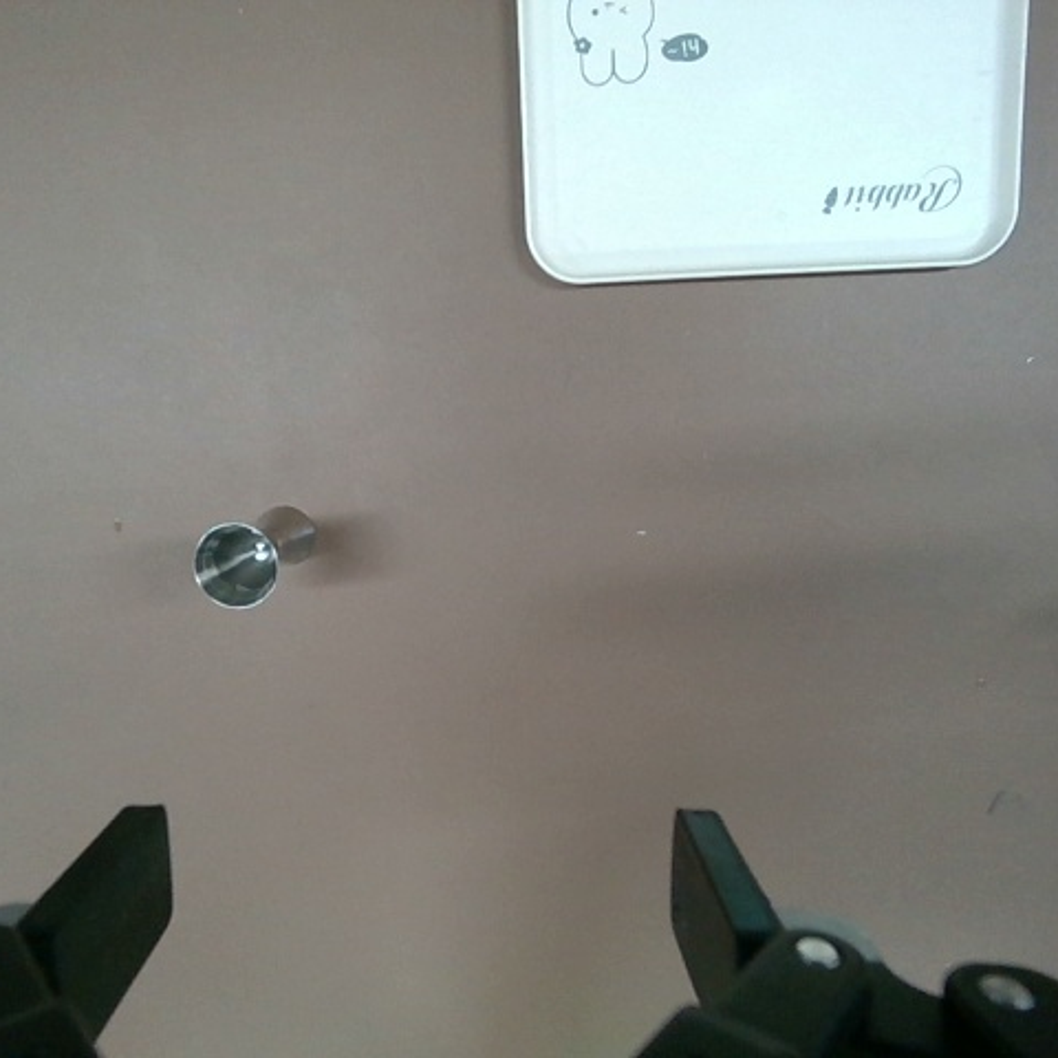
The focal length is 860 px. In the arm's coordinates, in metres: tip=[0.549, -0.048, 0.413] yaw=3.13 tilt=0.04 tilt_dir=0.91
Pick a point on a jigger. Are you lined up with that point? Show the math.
Jigger: at (239, 560)
Going straight down, the gripper lands at: (473, 558)
Error right in the image ≈ -0.128 m
Error up in the image ≈ 0.017 m
Image right, in the arm's axes = (cos(yaw), sin(yaw)) = (cos(3.13), sin(3.13)) = (-1.000, 0.012)
Image up, in the arm's axes = (-sin(yaw), cos(yaw)) = (-0.012, -1.000)
Move = error right * image right + error up * image up = -0.128 * (-1.000, 0.012) + 0.017 * (-0.012, -1.000) = (0.128, -0.019) m
Goal = tip + move = (0.549, -0.048) + (0.128, -0.019) = (0.677, -0.067) m
Length of the move = sqrt(0.128^2 + (-0.019)^2) = 0.129 m
Lined up (within 0.02 m)? 0.129 >= 0.02, so no
